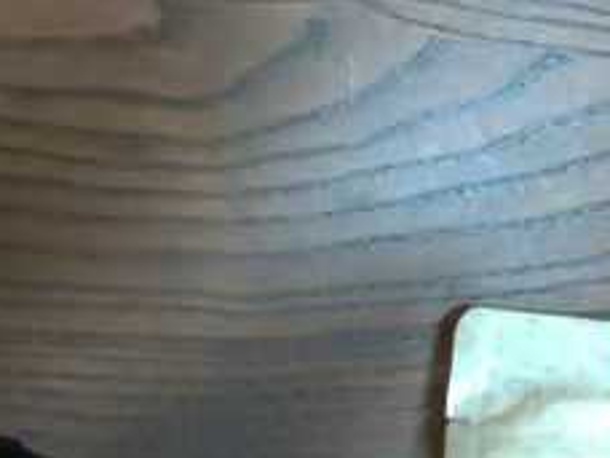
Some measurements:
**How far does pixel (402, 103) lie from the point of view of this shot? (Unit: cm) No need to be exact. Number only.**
22

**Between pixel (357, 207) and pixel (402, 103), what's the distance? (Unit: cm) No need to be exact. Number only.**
3

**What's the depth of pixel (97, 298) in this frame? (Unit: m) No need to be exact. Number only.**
0.22

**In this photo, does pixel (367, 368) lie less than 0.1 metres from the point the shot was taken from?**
No.

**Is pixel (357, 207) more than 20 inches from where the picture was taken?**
No.

